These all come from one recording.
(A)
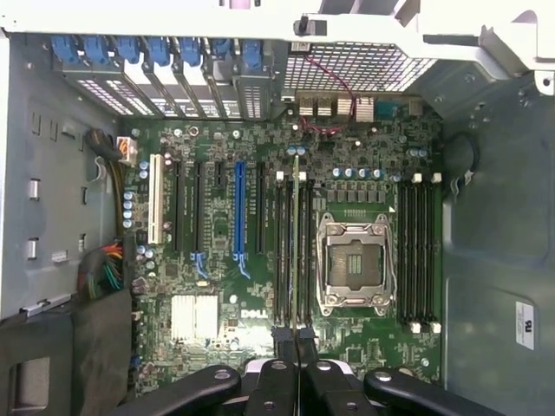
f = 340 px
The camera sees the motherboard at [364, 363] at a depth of 34.3 centimetres.
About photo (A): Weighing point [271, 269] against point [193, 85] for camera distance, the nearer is point [193, 85].
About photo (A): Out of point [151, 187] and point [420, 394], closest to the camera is point [420, 394].
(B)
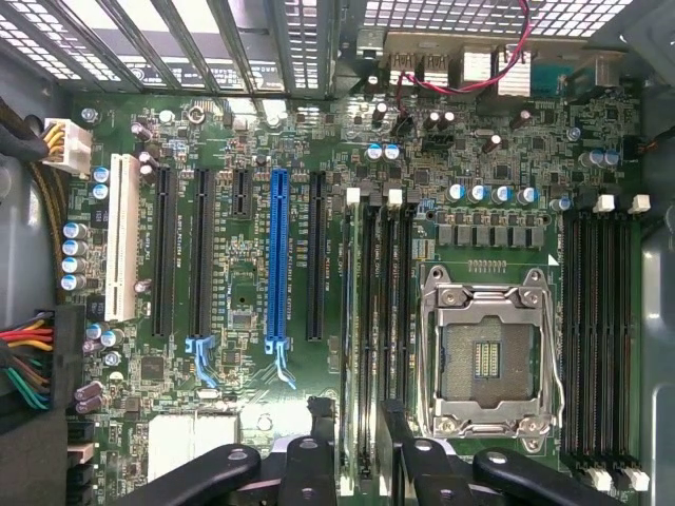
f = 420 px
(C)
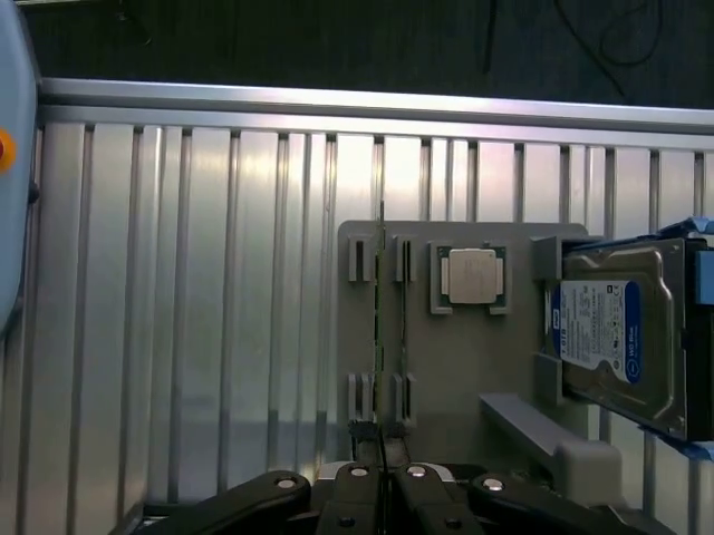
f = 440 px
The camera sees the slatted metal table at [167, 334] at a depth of 35.6 centimetres.
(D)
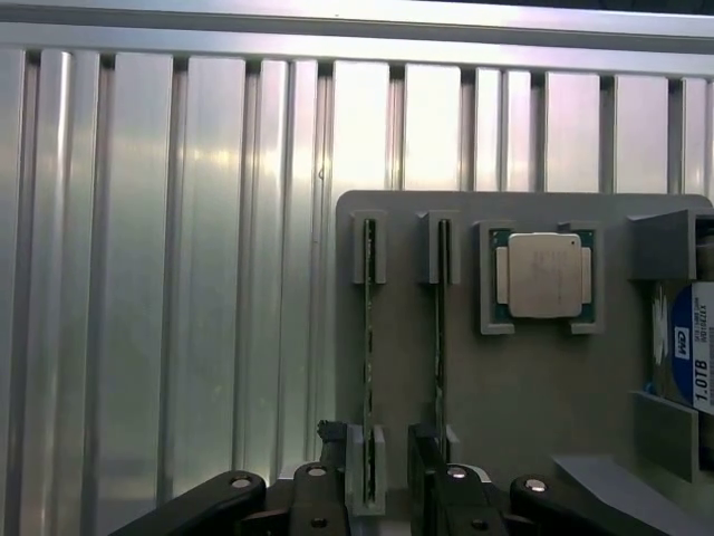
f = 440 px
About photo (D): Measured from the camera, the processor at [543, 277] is 22.0 centimetres away.
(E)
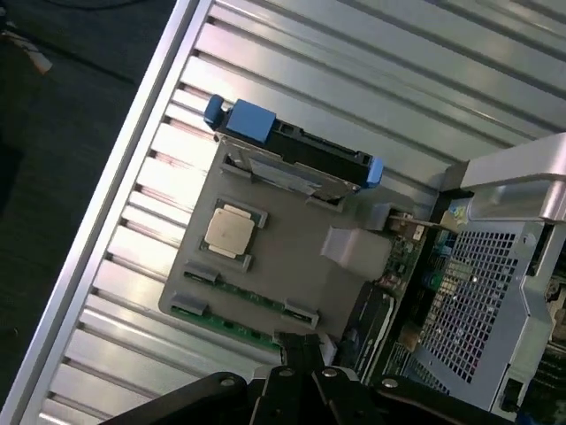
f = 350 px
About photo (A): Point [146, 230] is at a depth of 33.7 centimetres.
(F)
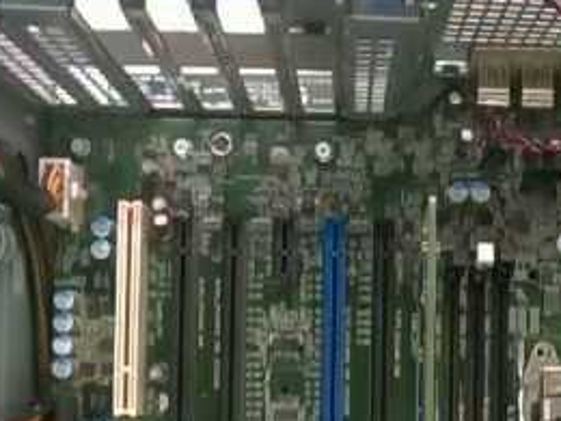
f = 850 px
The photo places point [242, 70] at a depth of 31.3 centimetres.
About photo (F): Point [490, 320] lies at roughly 34.2 centimetres from the camera.
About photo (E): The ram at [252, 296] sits 35.6 centimetres from the camera.
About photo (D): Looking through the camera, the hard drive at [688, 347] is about 20.5 centimetres away.
